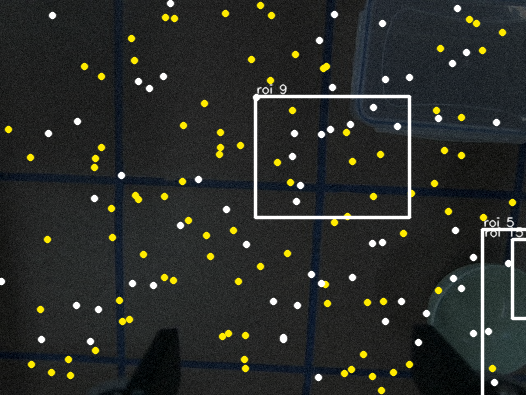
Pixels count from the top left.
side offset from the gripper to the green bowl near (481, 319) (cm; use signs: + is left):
-25.9
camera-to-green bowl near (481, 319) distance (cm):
47.9
